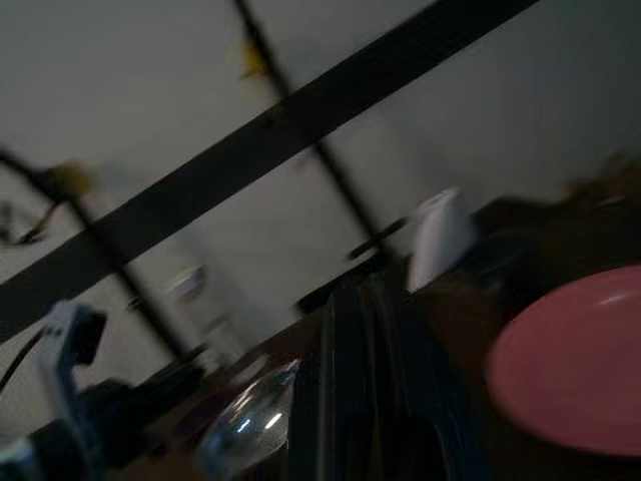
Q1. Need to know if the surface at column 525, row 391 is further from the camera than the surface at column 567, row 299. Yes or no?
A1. No

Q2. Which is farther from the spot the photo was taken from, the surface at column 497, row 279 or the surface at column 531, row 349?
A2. The surface at column 497, row 279

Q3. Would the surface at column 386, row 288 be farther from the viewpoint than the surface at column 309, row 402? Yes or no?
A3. Yes

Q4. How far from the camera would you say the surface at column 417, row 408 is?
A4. 2.6 in

